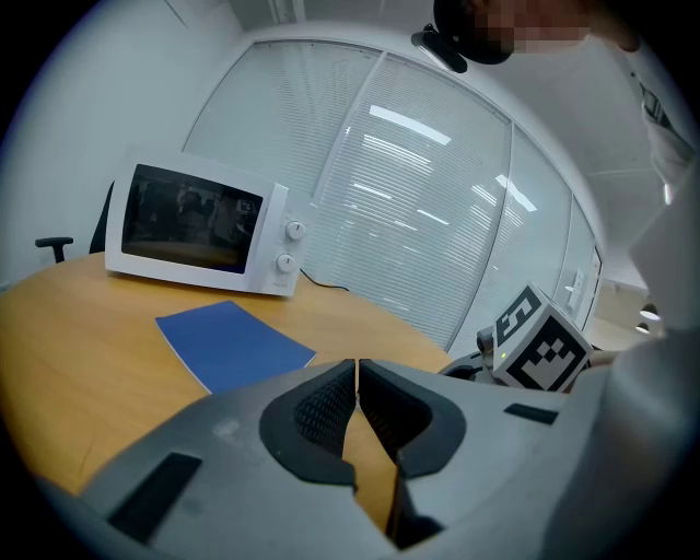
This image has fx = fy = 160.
The depth of the spot at 322,381 is 0.073m.
Looking through the camera, the spot at 264,224 is about 0.288m away.
The spot at 279,333 lies at roughly 0.262m from the camera.
The picture puts the spot at 387,384 at a depth of 0.075m.
